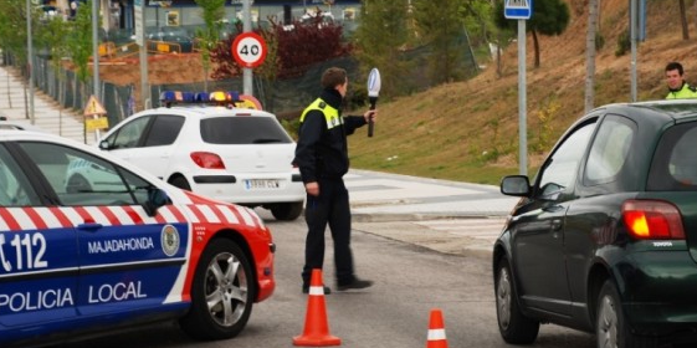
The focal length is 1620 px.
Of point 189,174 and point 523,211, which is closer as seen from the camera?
point 523,211

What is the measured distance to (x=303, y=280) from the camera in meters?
14.0

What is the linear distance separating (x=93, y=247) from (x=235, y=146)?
11339 mm

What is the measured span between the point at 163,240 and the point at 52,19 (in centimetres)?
6284

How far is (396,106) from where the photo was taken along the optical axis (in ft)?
154

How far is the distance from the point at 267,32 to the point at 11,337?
163 feet

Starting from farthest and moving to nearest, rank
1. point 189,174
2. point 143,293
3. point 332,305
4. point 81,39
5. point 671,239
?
point 81,39
point 189,174
point 332,305
point 143,293
point 671,239

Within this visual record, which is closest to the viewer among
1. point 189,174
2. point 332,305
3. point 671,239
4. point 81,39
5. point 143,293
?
point 671,239

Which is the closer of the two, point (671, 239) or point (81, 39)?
point (671, 239)

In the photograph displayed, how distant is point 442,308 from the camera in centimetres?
1271

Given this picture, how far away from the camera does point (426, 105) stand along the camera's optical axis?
1745 inches

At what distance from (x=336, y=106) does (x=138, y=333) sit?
3.22 m

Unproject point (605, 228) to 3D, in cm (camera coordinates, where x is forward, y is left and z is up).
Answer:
(870, -138, -29)

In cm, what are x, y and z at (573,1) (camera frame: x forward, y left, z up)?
(5117, -711, 544)

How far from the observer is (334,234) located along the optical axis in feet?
46.0

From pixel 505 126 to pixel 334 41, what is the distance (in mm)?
24074

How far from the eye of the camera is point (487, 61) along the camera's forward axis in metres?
57.4

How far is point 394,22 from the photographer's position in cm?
5127

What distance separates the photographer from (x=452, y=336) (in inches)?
439

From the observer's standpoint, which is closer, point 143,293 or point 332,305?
point 143,293

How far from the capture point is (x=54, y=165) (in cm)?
1022

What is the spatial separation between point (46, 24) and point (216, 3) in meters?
31.9

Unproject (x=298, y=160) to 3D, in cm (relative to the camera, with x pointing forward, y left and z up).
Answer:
(1373, 42, 11)
